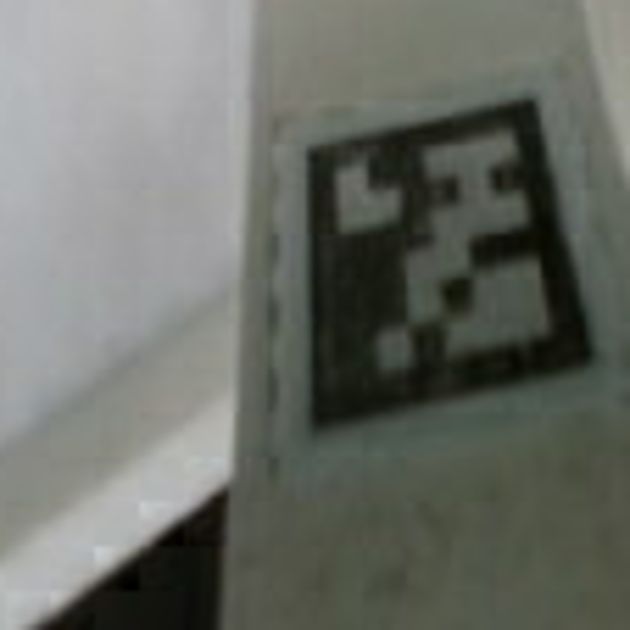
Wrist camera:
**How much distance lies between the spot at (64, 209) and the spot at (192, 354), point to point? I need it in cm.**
2.3 cm

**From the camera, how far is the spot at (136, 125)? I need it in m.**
0.138 m

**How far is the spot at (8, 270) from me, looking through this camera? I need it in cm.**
14.1 cm

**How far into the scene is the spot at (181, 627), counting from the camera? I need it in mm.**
154 mm

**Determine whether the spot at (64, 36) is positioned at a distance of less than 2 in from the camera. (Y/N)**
N

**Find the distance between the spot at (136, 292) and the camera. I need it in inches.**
5.6 in

